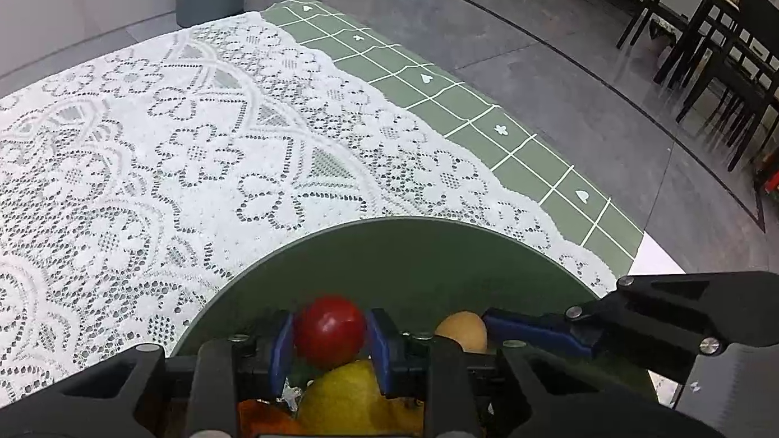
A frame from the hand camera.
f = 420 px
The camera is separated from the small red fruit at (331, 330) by 5.8in.
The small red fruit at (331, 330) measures 1.0in across.
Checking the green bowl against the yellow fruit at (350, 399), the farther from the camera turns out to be the green bowl.
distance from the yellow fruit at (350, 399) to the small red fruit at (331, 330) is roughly 1.0in
